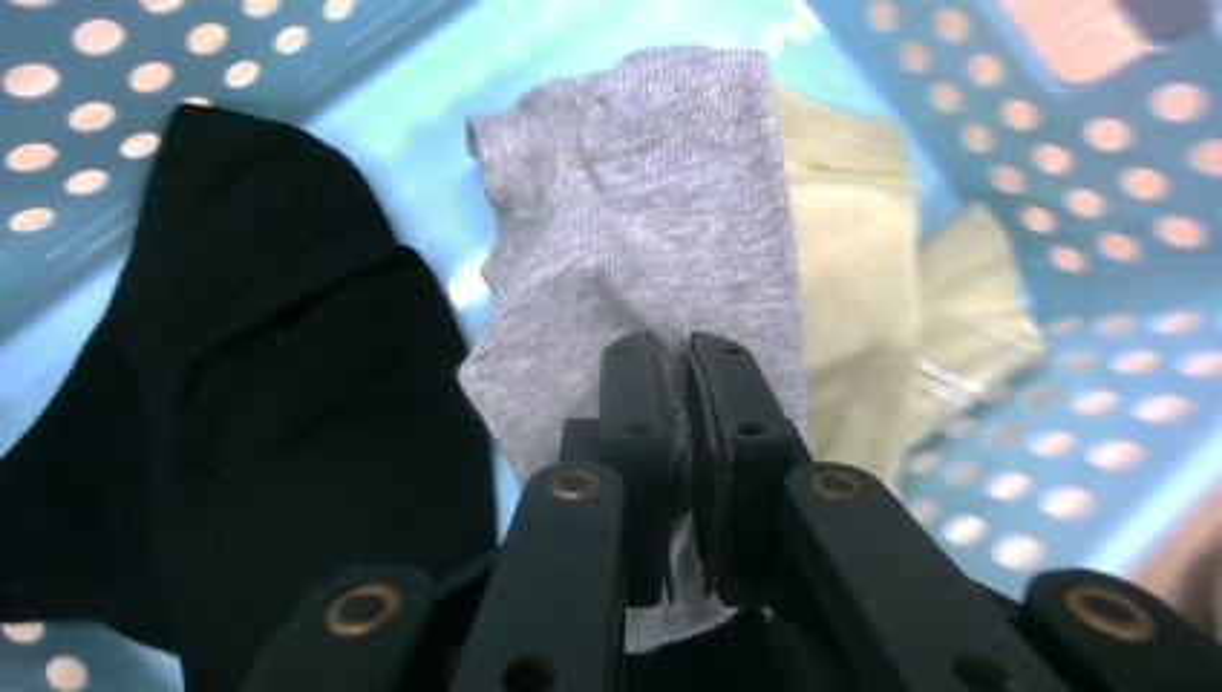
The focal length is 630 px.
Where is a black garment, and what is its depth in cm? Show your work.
Position in the image: (252, 454)
Opposite edges: (174, 649), (385, 223)
Apparent size = √((385 − 174)² + (649 − 223)²) = 475 px
Actual size ≈ 11.9 cm
Distance = focal length × actual size ÷ apparent size = 630 × 11.9 ÷ 475 = 15.8 cm
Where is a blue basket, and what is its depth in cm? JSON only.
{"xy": [1062, 480], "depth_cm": 13.3}
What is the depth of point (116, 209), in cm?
16.0
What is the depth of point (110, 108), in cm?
14.0
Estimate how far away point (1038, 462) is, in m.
0.142
